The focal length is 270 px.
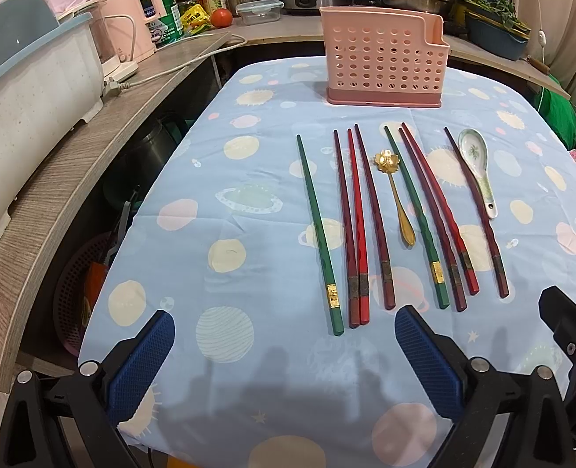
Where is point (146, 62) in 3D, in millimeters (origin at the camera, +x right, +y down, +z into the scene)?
(-335, -408, 484)

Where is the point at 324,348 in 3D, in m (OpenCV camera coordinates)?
(0.026, 0.082, 0.181)

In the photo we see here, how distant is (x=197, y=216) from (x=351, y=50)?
29.1 cm

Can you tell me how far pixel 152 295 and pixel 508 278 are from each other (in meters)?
0.327

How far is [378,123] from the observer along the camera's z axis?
32.6cm

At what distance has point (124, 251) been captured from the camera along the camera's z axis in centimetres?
25.2

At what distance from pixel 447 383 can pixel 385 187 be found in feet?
0.731

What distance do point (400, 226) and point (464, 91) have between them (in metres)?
0.376

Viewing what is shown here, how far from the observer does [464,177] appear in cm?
25.6

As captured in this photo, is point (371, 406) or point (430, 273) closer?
point (371, 406)

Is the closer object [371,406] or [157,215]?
[371,406]

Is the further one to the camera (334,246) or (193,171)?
(193,171)

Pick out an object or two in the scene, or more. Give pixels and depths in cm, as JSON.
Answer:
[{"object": "blue planet-print tablecloth", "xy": [237, 208], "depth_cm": 26.5}, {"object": "pink perforated utensil holder", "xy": [385, 62], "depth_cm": 29.9}, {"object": "gold flower-headed spoon", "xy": [395, 195], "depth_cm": 25.2}]

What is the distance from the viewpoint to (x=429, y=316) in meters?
0.181

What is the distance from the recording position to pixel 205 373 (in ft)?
0.580

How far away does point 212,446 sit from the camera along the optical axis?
143 millimetres

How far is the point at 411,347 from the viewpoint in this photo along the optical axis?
9.3 centimetres

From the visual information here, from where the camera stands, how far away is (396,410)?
0.480ft
